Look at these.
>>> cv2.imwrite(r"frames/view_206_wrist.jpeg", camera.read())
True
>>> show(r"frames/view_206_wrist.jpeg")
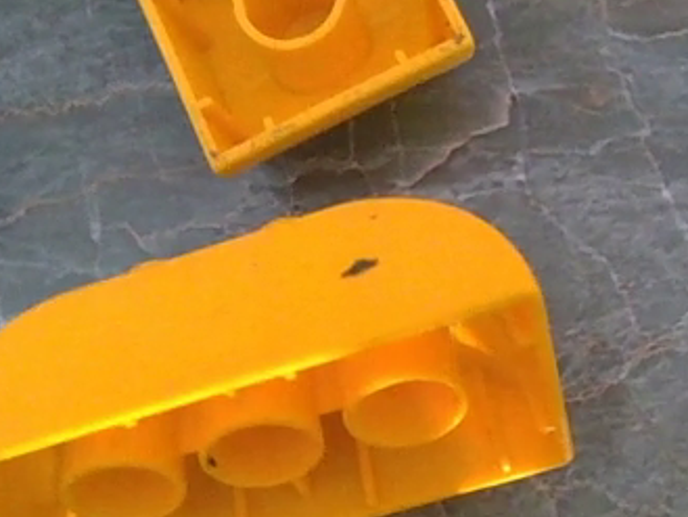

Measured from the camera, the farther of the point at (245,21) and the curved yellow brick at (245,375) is the point at (245,21).
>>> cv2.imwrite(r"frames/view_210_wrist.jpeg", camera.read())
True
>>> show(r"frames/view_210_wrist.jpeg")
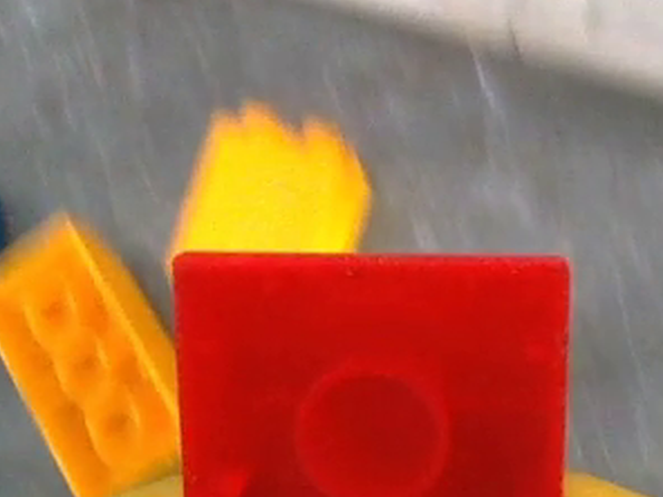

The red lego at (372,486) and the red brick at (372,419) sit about 0.5 cm from each other.
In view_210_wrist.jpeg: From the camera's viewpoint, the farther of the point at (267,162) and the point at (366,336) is the point at (267,162).
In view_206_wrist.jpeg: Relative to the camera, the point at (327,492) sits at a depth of 9.4 cm.
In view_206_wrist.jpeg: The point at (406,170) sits 11.1 cm from the camera.
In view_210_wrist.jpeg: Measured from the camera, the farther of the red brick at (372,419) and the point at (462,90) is the point at (462,90).
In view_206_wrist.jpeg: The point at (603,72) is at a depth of 10.8 cm.
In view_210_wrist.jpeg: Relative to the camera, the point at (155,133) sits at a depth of 24.2 cm.
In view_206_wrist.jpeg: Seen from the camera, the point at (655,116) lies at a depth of 10.5 cm.
